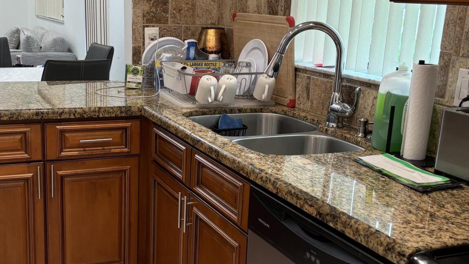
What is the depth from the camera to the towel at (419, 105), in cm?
185.9
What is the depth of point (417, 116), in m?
1.821
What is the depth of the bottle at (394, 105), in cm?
202.5
